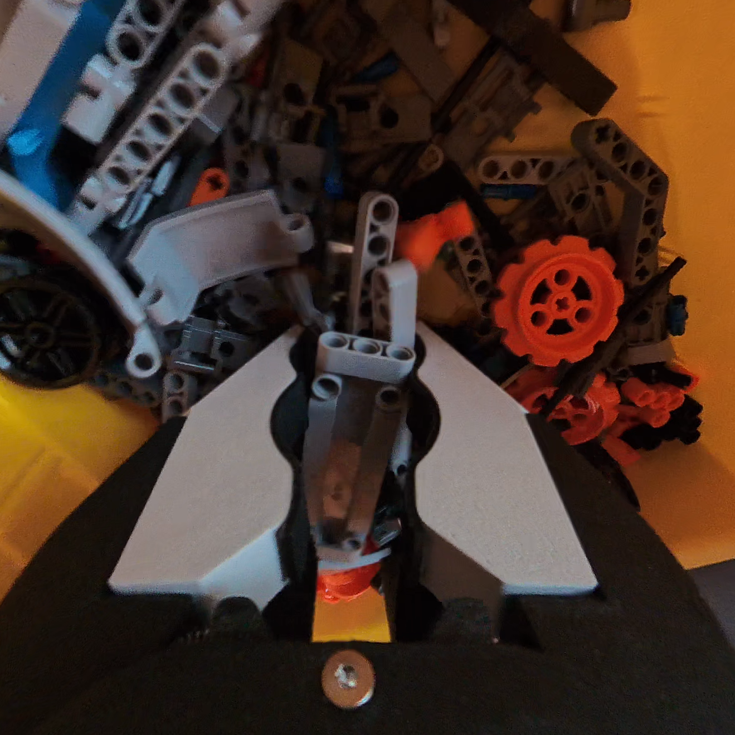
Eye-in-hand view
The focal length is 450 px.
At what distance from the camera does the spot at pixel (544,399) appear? About 0.168 m.
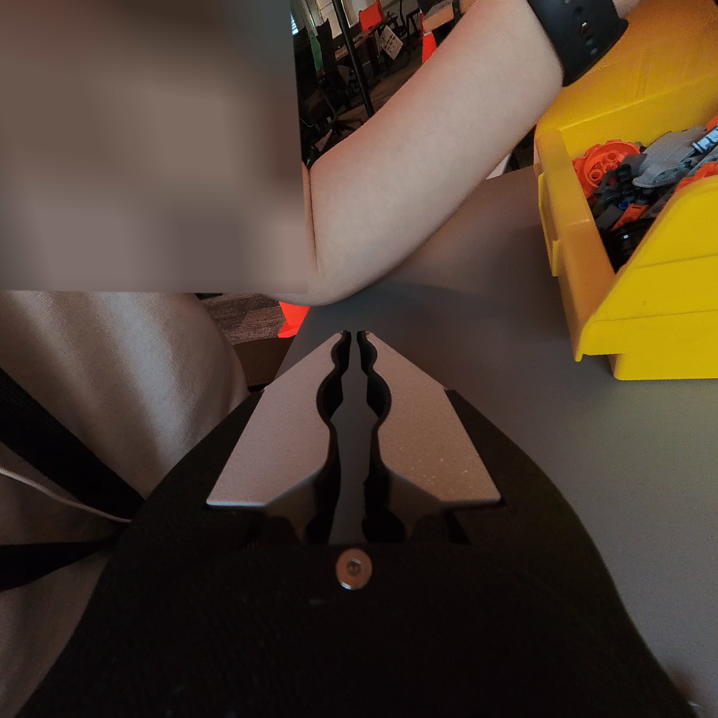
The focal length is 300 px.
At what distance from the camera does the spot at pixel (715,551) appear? About 0.102 m.
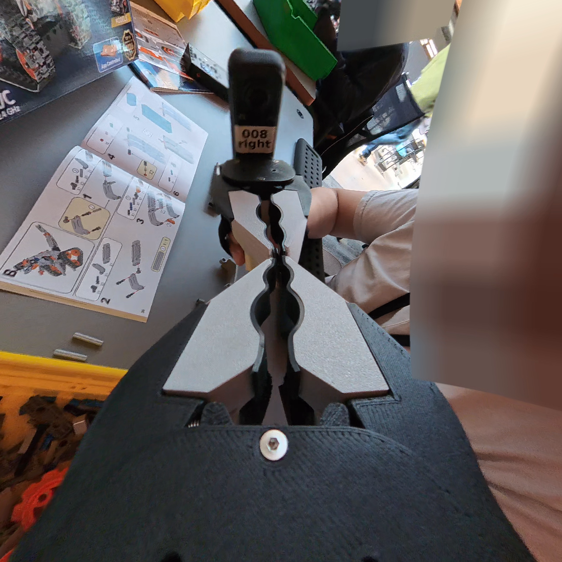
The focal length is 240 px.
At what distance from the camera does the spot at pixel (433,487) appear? About 0.044 m.
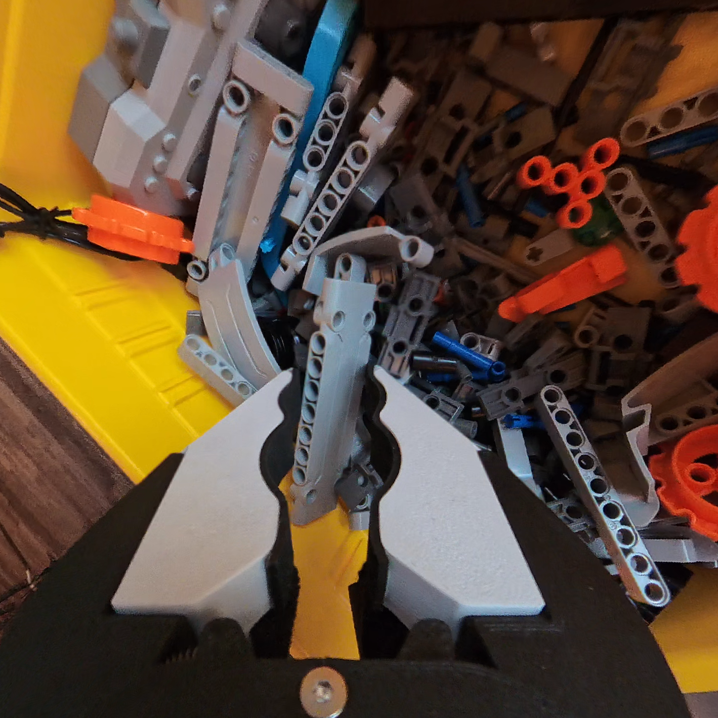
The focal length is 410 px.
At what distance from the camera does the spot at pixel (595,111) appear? About 0.134 m.
